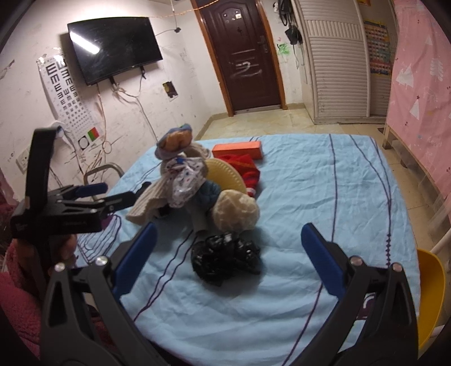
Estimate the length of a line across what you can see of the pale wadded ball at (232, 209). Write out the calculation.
Actual size ≈ 5.3 cm
Endpoints: (211, 209), (259, 211)
Size in pixels = √((259 - 211)² + (211 - 209)²) = 48 px
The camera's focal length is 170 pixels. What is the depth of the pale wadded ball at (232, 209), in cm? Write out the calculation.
Depth = focal length × actual size / size in pixels = 170 × 5.3 / 48 = 18.8 cm
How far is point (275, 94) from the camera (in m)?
2.265
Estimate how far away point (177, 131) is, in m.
0.208
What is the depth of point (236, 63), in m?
2.072
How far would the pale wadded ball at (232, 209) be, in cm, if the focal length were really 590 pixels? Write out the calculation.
Depth = focal length × actual size / size in pixels = 590 × 5.3 / 48 = 65.1 cm
